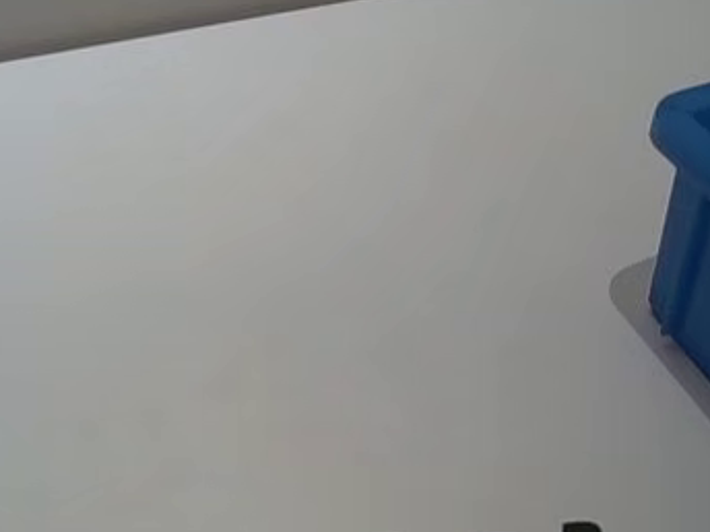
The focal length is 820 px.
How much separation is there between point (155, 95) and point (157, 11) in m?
0.061

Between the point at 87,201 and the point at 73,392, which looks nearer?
the point at 73,392

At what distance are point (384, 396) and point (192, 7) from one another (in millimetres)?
238

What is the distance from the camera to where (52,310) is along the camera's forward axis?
0.254 meters

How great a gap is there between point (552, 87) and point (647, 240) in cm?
10.2

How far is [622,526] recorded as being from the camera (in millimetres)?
194

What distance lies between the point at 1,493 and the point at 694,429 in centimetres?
17.9

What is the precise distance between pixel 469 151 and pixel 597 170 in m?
0.049

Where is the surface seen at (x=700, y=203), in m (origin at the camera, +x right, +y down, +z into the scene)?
(0.085, -0.016, 0.192)

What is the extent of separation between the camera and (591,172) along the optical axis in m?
0.300

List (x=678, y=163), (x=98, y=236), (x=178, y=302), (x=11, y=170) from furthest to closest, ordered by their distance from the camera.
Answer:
1. (x=11, y=170)
2. (x=98, y=236)
3. (x=178, y=302)
4. (x=678, y=163)

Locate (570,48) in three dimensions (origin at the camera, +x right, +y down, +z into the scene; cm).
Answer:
(10.0, -10.1, 37.1)

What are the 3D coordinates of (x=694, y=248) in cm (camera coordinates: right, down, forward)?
(8.9, -0.5, 20.4)

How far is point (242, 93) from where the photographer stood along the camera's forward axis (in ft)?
1.130

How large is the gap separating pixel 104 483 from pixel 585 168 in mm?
199

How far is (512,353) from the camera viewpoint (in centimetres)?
23.7

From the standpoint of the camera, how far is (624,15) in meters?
0.394

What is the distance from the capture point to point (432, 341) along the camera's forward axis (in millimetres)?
241

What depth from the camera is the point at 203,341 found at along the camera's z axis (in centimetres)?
24.3

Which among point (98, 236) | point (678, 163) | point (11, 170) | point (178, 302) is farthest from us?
point (11, 170)

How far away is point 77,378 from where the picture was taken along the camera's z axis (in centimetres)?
23.4

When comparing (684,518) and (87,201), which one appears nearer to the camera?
(684,518)

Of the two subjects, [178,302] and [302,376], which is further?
[178,302]
